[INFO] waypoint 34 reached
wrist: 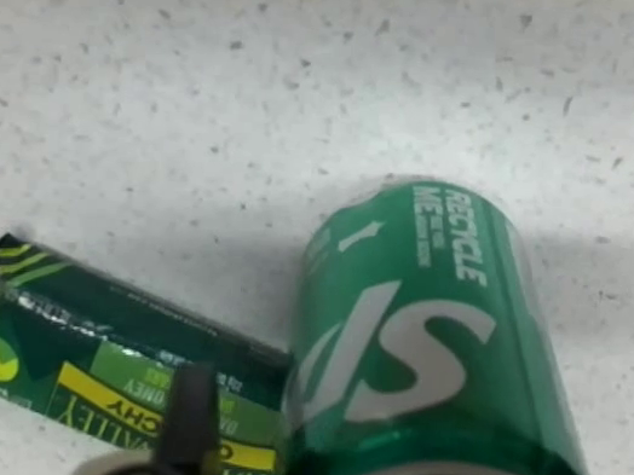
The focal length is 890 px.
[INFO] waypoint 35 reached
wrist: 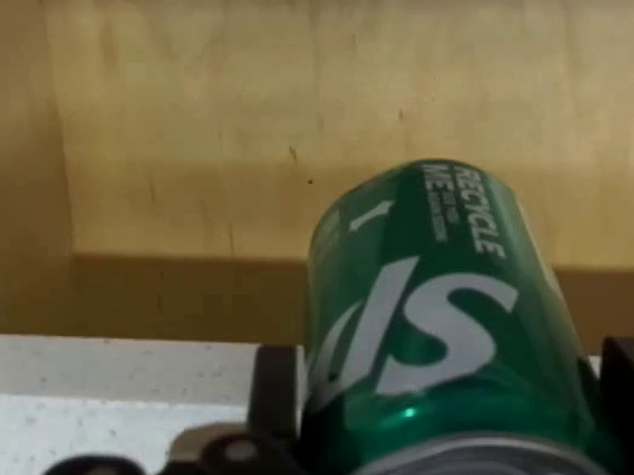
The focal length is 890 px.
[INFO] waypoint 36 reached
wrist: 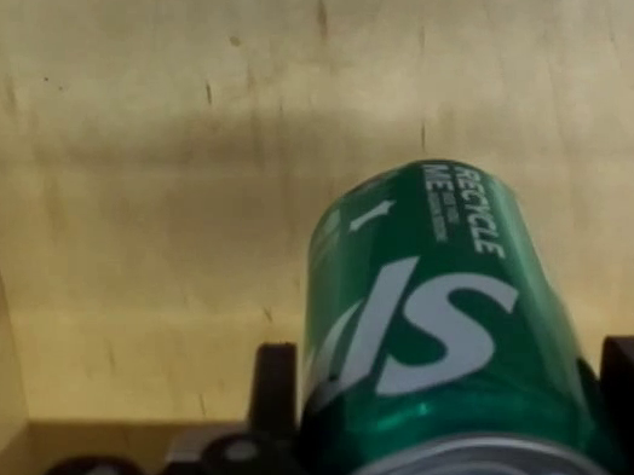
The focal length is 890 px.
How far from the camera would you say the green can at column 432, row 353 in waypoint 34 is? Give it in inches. 6 inches.
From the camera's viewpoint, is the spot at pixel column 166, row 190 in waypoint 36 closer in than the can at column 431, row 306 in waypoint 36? No.
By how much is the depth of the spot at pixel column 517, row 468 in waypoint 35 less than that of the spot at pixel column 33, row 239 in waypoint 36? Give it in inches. 8 inches.
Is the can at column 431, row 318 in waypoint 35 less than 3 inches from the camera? No.
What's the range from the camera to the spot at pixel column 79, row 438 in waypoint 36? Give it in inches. 14 inches.
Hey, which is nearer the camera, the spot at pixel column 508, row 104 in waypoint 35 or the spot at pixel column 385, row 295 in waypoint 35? The spot at pixel column 385, row 295 in waypoint 35.
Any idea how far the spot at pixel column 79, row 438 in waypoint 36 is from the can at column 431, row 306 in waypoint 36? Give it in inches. 10 inches.
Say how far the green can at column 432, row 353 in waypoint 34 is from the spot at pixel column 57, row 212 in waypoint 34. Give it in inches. 5 inches.
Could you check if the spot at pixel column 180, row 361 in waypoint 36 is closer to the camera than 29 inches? Yes.
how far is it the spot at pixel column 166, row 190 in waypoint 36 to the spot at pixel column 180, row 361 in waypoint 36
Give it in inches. 3 inches.
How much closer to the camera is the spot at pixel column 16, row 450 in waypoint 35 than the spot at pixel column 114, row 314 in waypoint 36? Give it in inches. 3 inches.
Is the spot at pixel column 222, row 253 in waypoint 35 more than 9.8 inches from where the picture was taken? Yes.
